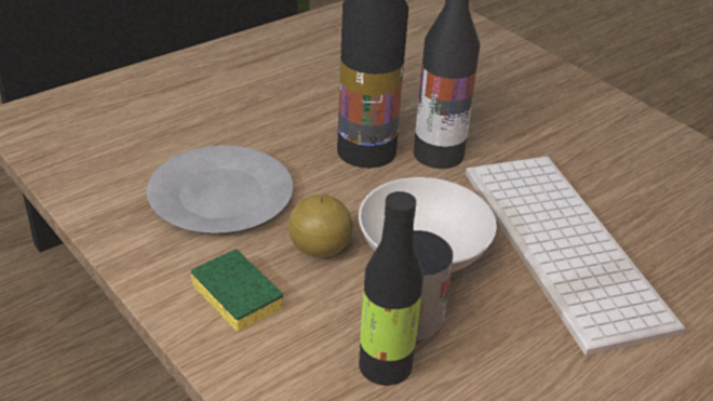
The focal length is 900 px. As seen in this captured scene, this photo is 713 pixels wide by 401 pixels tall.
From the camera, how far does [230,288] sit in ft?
3.46

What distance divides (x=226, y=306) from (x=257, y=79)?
549 mm

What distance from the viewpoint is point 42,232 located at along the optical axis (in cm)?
242.2

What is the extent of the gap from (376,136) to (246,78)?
0.32 m

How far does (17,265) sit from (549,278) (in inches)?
68.31

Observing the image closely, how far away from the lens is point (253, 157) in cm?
128.2

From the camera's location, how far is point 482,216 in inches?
45.44

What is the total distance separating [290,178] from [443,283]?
337 millimetres

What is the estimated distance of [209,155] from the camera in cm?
128.2

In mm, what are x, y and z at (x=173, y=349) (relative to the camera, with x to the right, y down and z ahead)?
(-203, 165, 1008)

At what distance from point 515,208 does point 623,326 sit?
0.780ft

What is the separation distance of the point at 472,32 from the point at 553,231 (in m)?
0.28

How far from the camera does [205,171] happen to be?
1265mm

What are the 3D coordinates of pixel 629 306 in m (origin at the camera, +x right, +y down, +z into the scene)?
(0.326, 0.126, 1.072)

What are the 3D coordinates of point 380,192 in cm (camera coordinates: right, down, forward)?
(3.2, -1.0, 117.2)

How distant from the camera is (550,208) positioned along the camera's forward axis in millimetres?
1212

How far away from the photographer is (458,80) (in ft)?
3.98

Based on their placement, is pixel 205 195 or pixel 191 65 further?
pixel 191 65

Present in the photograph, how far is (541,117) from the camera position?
4.674ft
